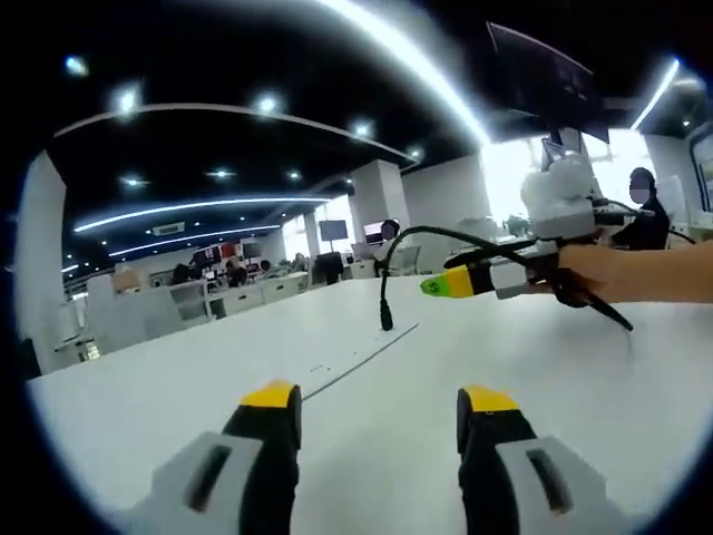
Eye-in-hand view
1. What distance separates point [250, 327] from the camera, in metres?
In this image, the depth of point [250, 327] is roughly 0.490 m.
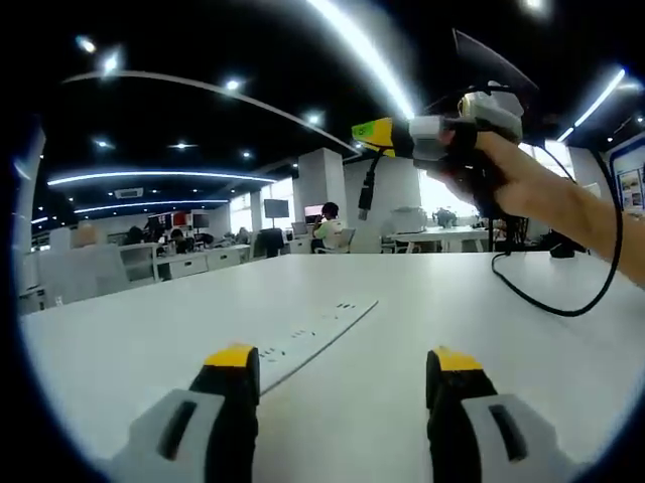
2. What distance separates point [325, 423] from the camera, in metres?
In this image, the depth of point [325, 423] is roughly 0.093 m.
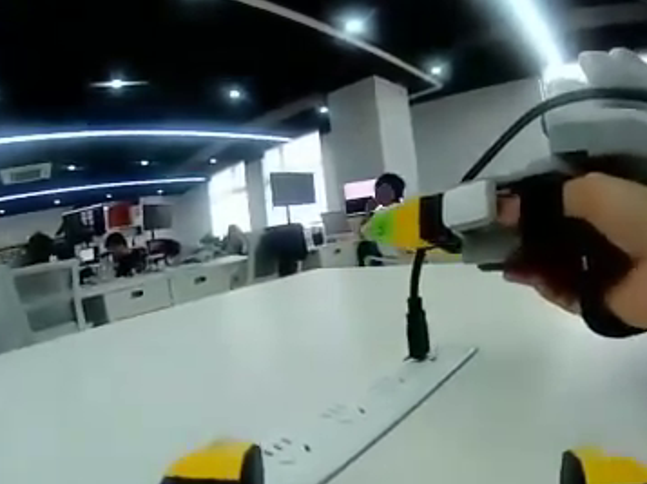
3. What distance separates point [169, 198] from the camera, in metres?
In this image, the depth of point [169, 198] is roughly 6.182 m.
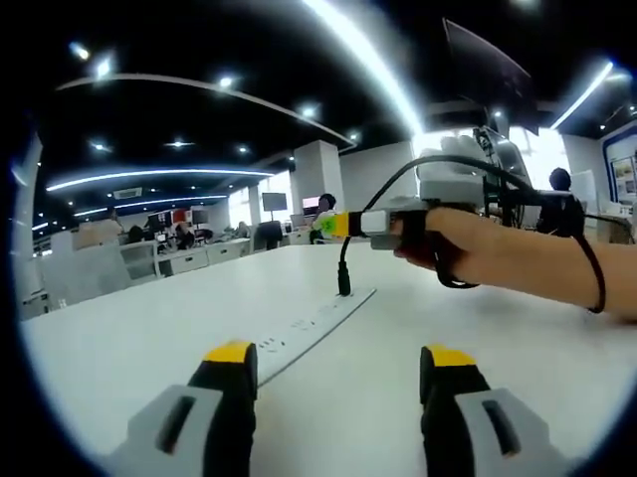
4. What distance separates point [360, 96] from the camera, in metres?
In this image, the depth of point [360, 96] is roughly 2.682 m.
